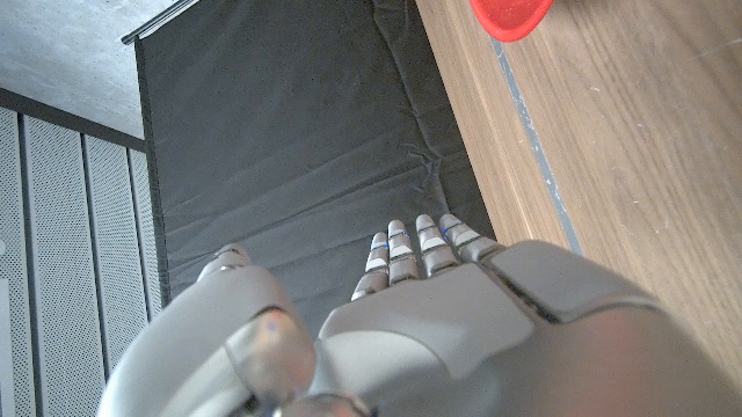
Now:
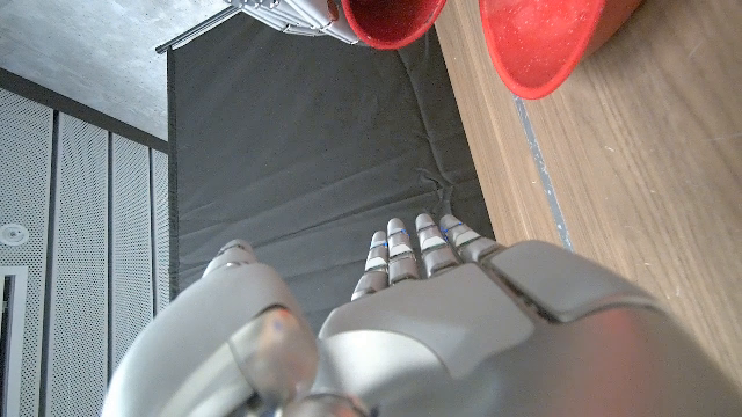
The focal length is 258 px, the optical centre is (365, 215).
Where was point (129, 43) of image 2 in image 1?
[91, 35]
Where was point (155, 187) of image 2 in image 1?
[137, 188]
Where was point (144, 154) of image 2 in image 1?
[121, 155]
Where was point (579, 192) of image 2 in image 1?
[566, 142]
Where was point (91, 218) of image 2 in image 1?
[71, 222]
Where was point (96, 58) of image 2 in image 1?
[58, 54]
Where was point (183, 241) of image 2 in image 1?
[170, 238]
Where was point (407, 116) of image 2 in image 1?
[391, 91]
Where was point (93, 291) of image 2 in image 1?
[80, 294]
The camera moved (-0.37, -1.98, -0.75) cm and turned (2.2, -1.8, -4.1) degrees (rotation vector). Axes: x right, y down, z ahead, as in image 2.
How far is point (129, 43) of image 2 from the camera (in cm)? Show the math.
Same point in image 1: (91, 35)
Lens distortion: small, but non-square pixels can throw off triangulation
Estimated depth: about 99.1 cm
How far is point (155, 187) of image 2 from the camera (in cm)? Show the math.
Same point in image 1: (137, 188)
Lens distortion: small
With the camera's turn undone = (137, 188) rotated by (-2.2, 1.8, 4.1) degrees = (154, 183)
Parallax in y = 183 - 187 = -4 px, too small to triangulate
Estimated depth: about 147.2 cm
